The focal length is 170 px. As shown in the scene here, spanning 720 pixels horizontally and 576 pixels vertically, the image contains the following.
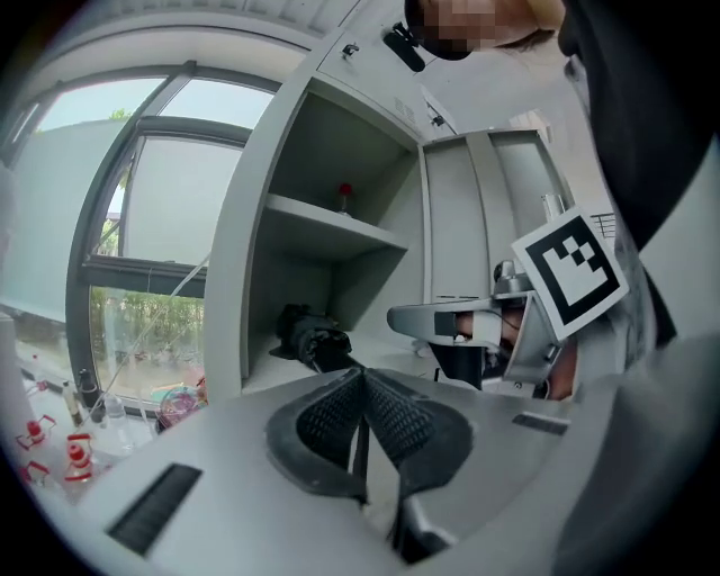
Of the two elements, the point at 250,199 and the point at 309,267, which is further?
the point at 309,267

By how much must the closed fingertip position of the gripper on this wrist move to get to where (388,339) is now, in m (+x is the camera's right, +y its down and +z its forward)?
(0.050, 0.055, 0.231)

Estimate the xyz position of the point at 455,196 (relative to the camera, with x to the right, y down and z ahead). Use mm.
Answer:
(167, -161, 257)

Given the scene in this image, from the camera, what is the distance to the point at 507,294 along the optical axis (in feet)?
0.28

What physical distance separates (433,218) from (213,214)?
0.97 m

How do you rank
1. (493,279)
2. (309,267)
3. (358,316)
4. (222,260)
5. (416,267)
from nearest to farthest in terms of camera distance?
(222,260) → (493,279) → (416,267) → (358,316) → (309,267)

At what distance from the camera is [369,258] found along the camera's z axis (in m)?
0.42

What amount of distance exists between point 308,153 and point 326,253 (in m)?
0.27

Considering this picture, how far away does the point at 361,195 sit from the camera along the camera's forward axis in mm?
490

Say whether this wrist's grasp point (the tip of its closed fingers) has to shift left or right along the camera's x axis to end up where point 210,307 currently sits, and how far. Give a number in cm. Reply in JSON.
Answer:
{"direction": "left", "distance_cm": 12.2}

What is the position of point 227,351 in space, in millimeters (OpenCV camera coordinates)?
(-105, 51, 109)

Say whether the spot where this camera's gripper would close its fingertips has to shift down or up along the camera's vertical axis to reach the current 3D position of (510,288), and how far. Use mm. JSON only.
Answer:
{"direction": "up", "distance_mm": 52}

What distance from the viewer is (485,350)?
0.12m

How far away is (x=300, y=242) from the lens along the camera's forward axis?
347mm

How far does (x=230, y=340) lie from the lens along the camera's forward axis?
4.36 inches

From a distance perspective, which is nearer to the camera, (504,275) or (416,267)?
(504,275)

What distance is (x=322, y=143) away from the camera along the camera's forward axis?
0.32m

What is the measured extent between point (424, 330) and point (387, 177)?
1.366 ft

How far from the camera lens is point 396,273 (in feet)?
1.13

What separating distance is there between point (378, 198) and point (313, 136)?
0.721 feet

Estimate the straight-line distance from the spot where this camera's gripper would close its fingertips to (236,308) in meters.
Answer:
0.11

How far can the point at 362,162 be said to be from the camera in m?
0.38

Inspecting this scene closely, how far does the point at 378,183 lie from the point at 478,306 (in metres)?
0.44

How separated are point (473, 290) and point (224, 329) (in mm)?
304

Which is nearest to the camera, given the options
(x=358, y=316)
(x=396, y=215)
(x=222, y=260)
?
(x=222, y=260)

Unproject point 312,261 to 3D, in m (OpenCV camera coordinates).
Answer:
(-0.160, -0.085, 0.546)

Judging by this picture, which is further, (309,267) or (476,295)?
(309,267)
